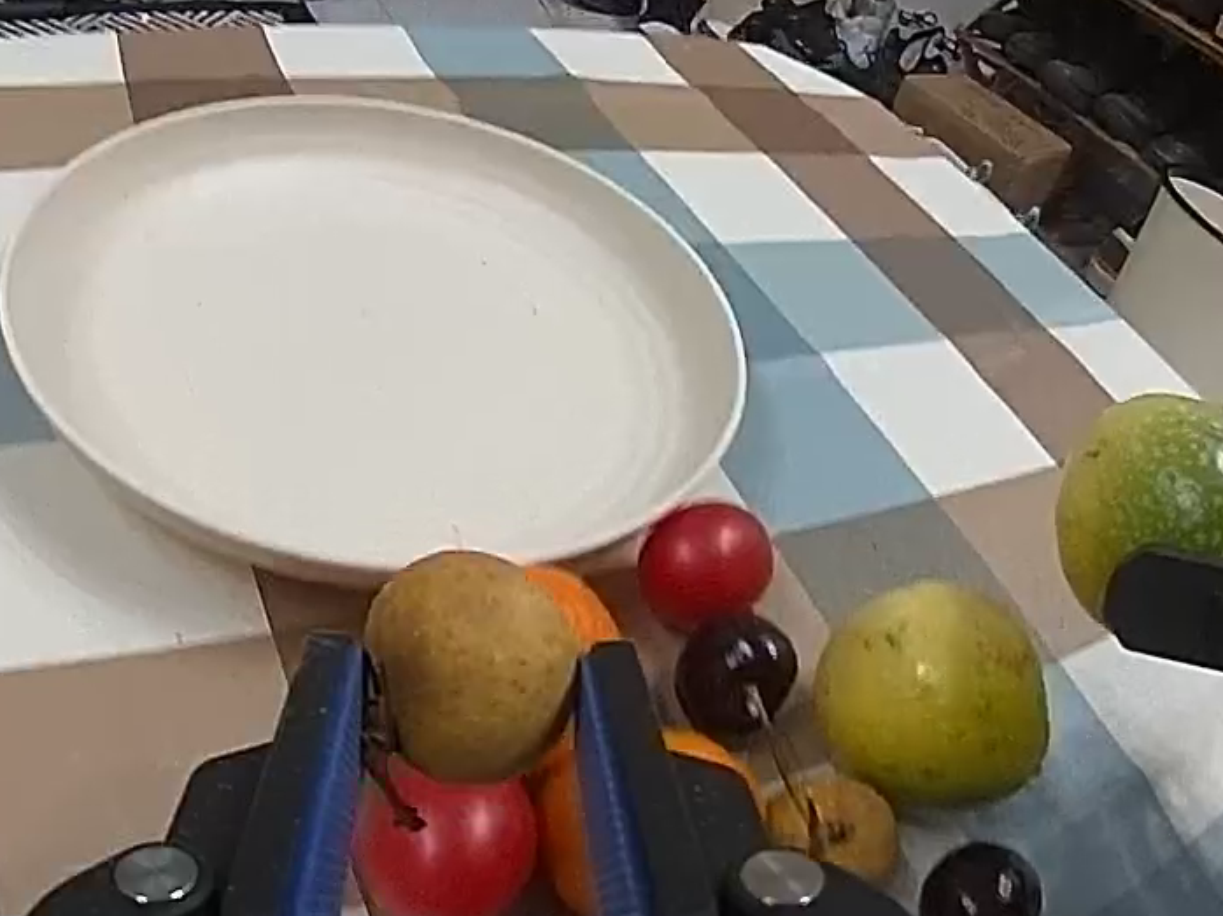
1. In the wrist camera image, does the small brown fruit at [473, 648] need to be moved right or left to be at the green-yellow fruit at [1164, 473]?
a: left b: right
b
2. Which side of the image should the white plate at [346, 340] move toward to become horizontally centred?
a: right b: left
a
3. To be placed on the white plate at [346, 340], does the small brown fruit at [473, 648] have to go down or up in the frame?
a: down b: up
b
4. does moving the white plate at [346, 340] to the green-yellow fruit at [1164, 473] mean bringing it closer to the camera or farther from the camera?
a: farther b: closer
b
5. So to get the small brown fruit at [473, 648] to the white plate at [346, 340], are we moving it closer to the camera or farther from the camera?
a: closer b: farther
b
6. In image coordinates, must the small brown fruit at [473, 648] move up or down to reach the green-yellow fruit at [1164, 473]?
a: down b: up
b
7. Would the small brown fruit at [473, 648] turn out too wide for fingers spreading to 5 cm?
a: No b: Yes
a
